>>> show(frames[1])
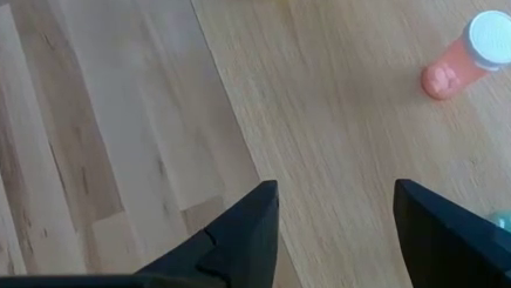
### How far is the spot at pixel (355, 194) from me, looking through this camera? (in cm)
The depth is 20.8 centimeters.

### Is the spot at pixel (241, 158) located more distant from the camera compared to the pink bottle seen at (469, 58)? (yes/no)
Yes

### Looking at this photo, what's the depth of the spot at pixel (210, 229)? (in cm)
Maybe 7.8 centimeters.

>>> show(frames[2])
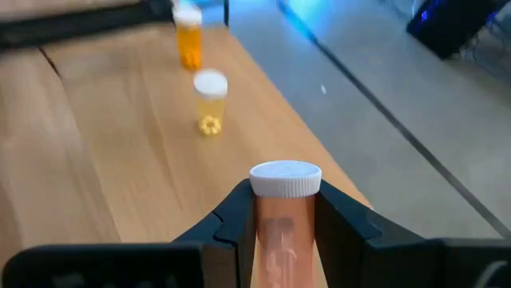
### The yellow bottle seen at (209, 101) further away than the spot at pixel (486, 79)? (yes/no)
No

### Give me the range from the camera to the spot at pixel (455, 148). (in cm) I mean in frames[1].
Close to 21.1 centimeters.

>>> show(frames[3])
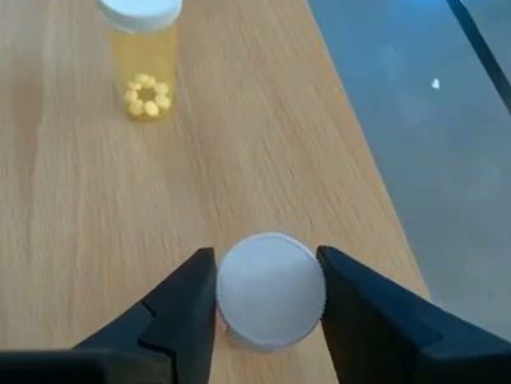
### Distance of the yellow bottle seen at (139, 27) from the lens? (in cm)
Estimated at 12.2 centimeters.

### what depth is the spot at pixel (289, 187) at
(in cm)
Its depth is about 17.7 centimeters.

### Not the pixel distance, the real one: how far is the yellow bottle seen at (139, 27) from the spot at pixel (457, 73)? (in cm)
About 177.2 centimeters.

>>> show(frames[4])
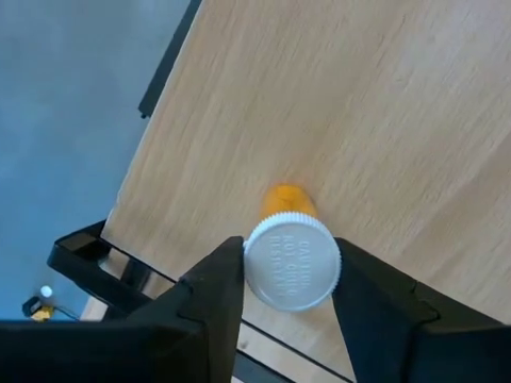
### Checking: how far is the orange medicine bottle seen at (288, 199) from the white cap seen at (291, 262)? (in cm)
Close to 5.1 centimeters.

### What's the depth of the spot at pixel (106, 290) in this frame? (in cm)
The spot at pixel (106, 290) sits about 13.7 centimeters away.

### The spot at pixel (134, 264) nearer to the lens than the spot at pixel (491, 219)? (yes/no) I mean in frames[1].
No

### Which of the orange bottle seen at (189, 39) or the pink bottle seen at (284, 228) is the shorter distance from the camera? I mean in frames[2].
The pink bottle is in front.

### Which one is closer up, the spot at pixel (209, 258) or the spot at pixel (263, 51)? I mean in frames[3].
Pretty sure it's the spot at pixel (209, 258).

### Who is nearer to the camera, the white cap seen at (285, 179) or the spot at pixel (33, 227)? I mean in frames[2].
Going with the white cap seen at (285, 179).

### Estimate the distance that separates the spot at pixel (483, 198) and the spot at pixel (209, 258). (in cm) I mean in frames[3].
It comes to 155.0 centimeters.

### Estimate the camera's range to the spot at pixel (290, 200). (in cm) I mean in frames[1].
Around 20.8 centimeters.

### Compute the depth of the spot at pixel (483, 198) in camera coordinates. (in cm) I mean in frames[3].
It's 143.6 centimeters away.

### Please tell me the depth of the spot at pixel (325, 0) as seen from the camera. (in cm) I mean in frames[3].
It's 167.3 centimeters away.

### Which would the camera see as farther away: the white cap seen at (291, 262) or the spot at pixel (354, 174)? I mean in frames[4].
It's the spot at pixel (354, 174).

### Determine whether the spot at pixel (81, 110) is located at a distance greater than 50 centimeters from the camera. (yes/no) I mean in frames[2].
No

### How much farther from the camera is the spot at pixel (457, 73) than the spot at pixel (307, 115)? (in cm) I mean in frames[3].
Estimated 144.8 centimeters.

